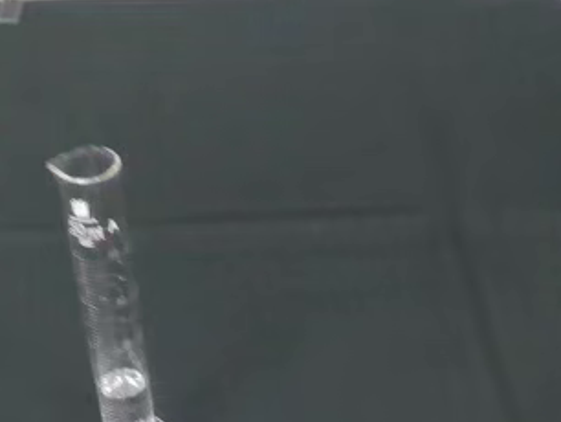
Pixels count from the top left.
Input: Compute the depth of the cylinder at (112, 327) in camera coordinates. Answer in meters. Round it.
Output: 0.52m
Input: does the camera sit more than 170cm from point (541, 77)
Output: No
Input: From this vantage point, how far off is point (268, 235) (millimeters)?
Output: 751mm
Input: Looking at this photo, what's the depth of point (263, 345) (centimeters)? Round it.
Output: 67cm
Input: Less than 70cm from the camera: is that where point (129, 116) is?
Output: No
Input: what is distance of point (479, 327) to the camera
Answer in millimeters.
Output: 676mm
